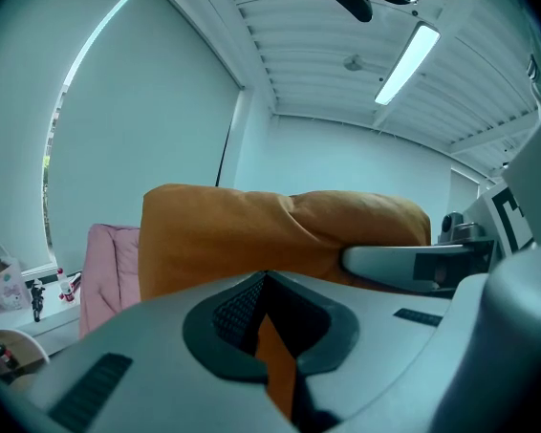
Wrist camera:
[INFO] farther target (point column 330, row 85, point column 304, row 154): point column 304, row 154
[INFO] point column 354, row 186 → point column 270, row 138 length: 1.72 meters
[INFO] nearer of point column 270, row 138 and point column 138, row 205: point column 138, row 205
